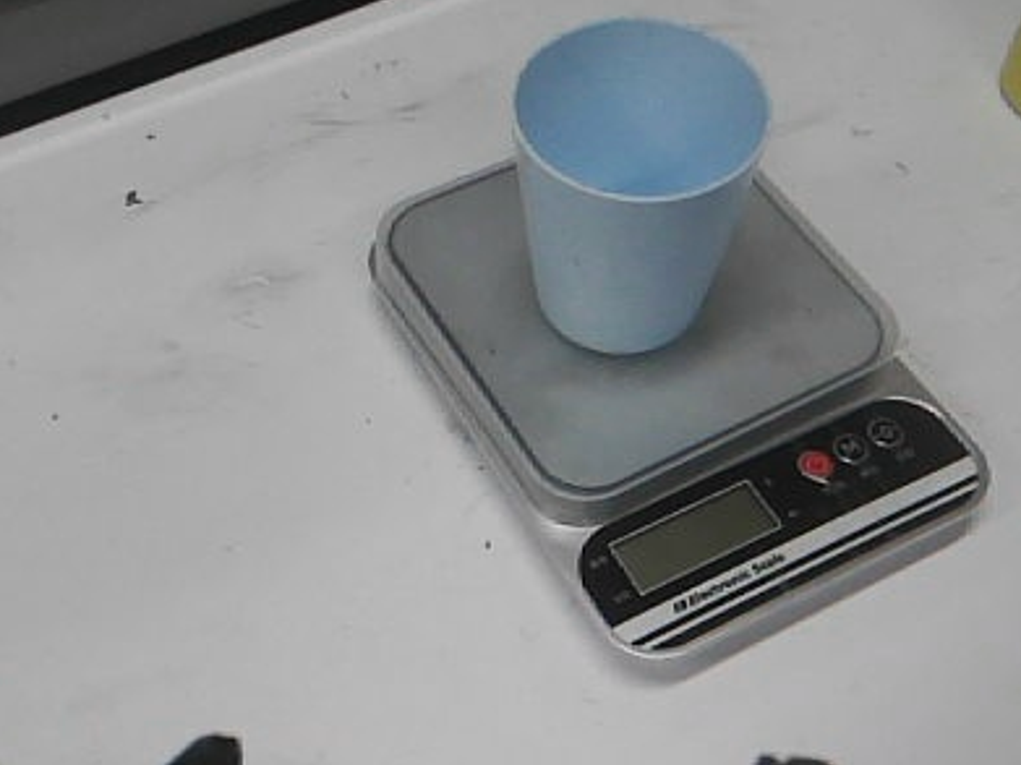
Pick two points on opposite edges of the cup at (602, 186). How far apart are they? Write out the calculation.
Actual span ≈ 6.5 cm
Opposite edges: (520, 186), (748, 186)
Span in pixels = 748 − 520 = 228 px
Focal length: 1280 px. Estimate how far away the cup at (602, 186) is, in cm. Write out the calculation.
Depth = focal length × actual span ÷ span in pixels = 1280 × 6.5 ÷ 228 = 36.5 cm
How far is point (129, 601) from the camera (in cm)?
42.0
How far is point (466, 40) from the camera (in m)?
0.568
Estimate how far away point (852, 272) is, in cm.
45.2
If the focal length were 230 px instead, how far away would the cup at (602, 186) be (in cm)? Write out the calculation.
Depth = focal length × actual span ÷ span in pixels = 230 × 6.5 ÷ 228 = 6.6 cm
